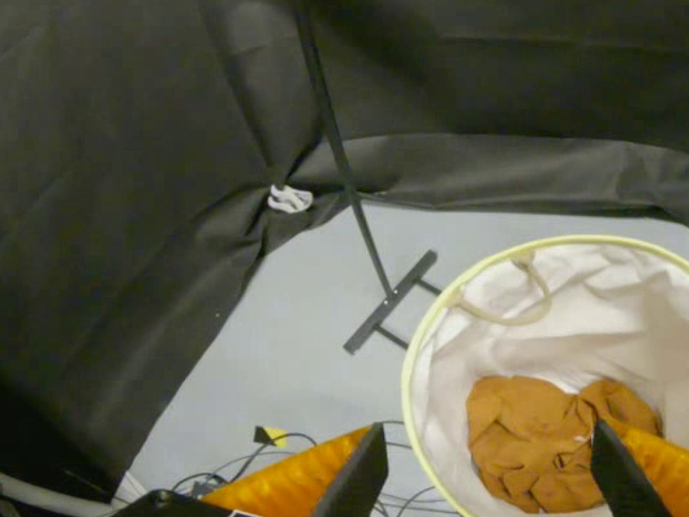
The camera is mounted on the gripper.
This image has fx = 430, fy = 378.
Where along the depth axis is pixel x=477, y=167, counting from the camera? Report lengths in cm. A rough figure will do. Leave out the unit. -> 82
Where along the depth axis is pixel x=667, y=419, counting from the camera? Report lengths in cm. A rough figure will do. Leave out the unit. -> 41
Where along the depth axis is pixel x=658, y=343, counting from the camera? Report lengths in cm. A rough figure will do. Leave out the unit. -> 38
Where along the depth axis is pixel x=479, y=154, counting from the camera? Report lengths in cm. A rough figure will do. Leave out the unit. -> 81
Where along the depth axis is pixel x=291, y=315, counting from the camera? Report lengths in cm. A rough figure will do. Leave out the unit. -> 92
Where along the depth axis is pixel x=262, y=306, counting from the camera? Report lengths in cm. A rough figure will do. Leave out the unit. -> 97
